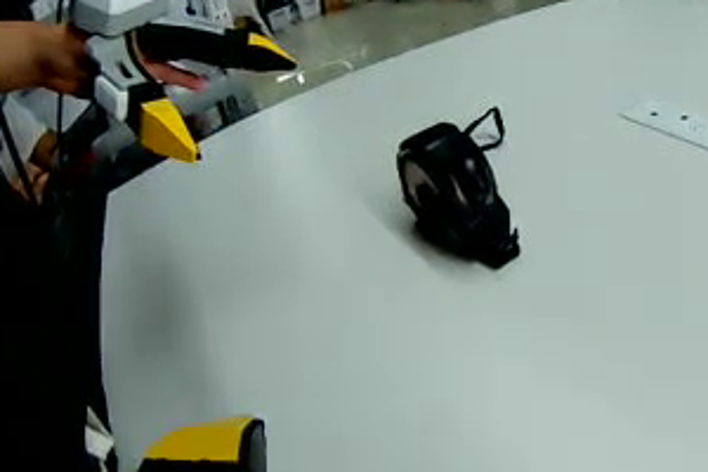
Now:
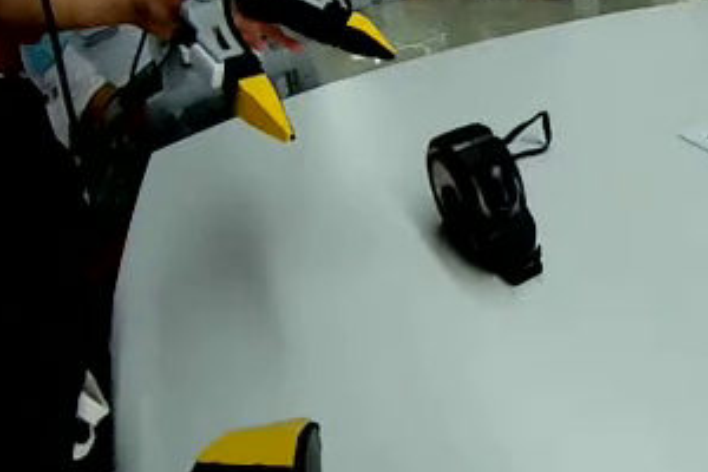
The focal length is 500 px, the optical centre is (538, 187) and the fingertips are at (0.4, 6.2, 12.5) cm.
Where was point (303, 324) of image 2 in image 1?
[295, 330]
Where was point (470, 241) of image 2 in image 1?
[449, 233]
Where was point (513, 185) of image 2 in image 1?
[485, 175]
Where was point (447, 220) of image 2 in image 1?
[421, 217]
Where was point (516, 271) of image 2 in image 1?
[496, 256]
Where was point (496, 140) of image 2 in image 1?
[463, 136]
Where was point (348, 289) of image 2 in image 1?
[334, 292]
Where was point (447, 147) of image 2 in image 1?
[419, 147]
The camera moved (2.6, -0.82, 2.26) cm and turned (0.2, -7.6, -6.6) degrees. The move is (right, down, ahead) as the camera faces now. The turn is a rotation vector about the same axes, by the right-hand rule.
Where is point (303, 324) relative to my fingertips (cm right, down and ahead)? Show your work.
Match in image 1: (295, 330)
Lens distortion: significant, but it mostly cancels in the depth
With the camera's turn undone = (295, 330) rotated by (-0.2, 7.6, 6.6) degrees = (358, 300)
Parallax in x = 358 - 303 = 55 px
Pixels from centre = 358 - 538 = -180 px
Depth = (focal length * move right - pixels from centre * move ahead) / parallax = (500 * 2.6 - (-180) * 2.26) / 55 = (1300 - (-406.8)) / 55 = 1706.8 / 55 = 31.0 cm
Right of the camera ~ -16.2 cm
Down from the camera ~ 9.5 cm
Offset = (right, down, depth) - fingertips = (-16.2, 9.5, 31.0) - (0.4, 6.2, 12.5) = (-16.6, 3.3, 18.5) cm
Is that point where the fingertips would close? no
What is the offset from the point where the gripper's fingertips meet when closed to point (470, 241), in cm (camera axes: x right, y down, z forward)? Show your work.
Match in image 1: (449, 233)
Lens distortion: small
With the camera's turn undone = (449, 233) rotated by (-0.2, 7.6, 6.6) degrees = (511, 227)
Parallax in x = 511 - 470 = 41 px
Pixels from centre = 511 - 538 = -27 px
Depth = (focal length * move right - pixels from centre * move ahead) / parallax = (500 * 2.6 - (-27) * 2.26) / 41 = (1300 - (-61.02)) / 41 = 1361.02 / 41 = 33.2 cm
Right of the camera = (x - centre x) * depth / focal length = (470 - 538) * 33.2 / 500 = -4.5 cm
Down from the camera = (y - centre y) * depth / focal length = (241 - 187) * 33.2 / 500 = 3.6 cm
Offset = (right, down, depth) - fingertips = (-4.5, 3.6, 33.2) - (0.4, 6.2, 12.5) = (-4.9, -2.6, 20.7) cm
Is that point where the fingertips would close? no
